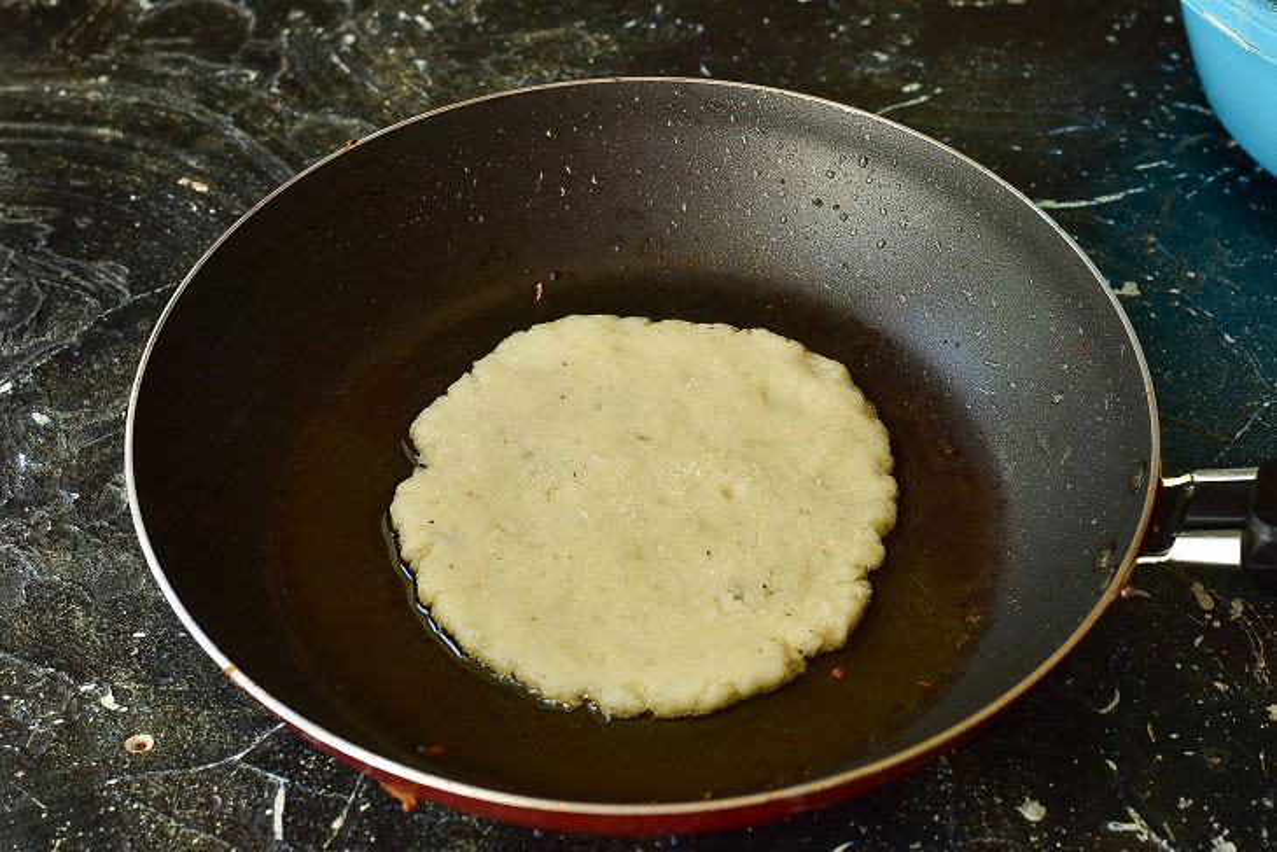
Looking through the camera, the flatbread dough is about 19 in away.
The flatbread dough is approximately 5 in in width.
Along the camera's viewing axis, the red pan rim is 15 in out.
